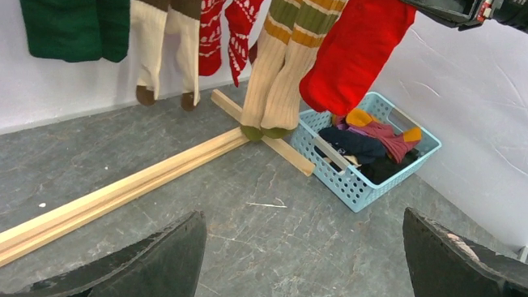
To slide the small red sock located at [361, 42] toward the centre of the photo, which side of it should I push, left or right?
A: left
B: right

B

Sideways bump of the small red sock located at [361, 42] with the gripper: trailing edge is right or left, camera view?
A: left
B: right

A

